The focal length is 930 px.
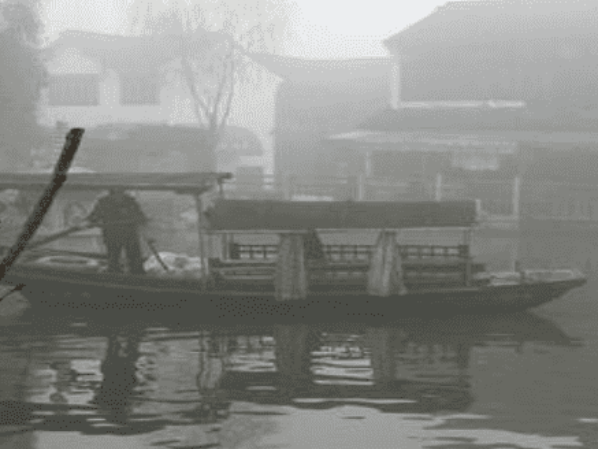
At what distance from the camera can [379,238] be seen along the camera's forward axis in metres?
16.0

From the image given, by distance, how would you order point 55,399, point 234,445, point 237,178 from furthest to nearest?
point 237,178, point 55,399, point 234,445

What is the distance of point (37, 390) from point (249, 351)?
11.6 feet

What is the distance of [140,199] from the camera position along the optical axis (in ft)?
103

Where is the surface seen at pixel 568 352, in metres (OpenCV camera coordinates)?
(4.10, 1.95, 13.98)

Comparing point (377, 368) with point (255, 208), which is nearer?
point (377, 368)

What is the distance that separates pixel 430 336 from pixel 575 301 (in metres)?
4.75

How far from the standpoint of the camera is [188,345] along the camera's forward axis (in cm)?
1449

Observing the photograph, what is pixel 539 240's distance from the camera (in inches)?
1120

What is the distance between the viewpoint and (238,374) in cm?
1269

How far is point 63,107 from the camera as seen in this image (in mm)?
46354

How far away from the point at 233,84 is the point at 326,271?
2899 cm

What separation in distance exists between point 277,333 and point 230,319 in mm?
1233

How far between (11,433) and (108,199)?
6.96m

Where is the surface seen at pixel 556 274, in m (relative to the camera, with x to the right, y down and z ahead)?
(4.72, 0.92, 16.88)

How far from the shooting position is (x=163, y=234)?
30.9m

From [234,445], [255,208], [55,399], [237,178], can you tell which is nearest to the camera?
[234,445]

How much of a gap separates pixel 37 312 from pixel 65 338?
231 cm

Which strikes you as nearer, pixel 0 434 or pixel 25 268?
pixel 0 434

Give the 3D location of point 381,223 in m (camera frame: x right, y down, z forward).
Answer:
(1.43, -0.01, 16.13)

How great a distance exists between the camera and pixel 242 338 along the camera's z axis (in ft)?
49.4

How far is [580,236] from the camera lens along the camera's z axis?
2904 cm
